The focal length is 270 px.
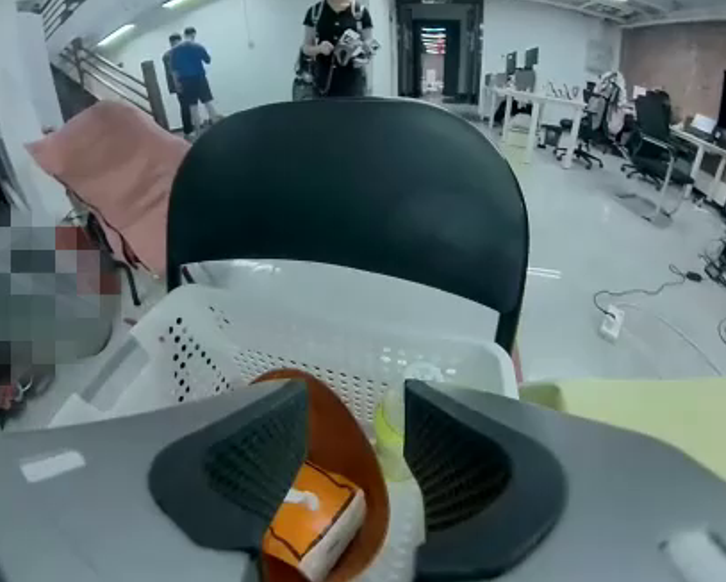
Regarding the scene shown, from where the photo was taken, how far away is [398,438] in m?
0.215

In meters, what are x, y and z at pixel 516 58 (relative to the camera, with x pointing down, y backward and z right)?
(-3.239, -2.702, 2.266)

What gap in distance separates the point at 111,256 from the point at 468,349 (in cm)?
189.9

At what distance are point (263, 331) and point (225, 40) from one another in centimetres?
498.8

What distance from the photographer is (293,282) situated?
1.242 metres

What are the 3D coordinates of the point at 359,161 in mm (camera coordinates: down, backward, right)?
(-128, -249, -3)

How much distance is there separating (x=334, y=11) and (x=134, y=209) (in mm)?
1522

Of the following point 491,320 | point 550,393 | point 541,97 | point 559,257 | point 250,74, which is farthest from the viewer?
point 250,74

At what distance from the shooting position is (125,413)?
21.7 centimetres

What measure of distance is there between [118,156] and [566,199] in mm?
2716

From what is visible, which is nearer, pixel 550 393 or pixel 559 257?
pixel 550 393

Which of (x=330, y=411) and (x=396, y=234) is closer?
(x=396, y=234)

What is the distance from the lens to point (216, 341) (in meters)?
0.331

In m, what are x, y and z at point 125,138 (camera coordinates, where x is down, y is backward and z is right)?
(-0.357, -0.466, -0.594)

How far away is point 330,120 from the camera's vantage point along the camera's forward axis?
24.2 cm

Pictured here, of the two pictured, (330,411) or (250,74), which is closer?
(330,411)

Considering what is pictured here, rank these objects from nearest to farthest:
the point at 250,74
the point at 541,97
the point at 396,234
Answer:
1. the point at 396,234
2. the point at 541,97
3. the point at 250,74

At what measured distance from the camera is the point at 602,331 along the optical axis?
898 millimetres

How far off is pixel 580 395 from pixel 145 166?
1.077 metres

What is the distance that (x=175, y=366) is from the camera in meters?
0.279

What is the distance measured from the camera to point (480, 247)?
243mm

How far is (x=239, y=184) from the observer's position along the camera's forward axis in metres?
0.278

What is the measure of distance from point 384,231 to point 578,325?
1132 mm
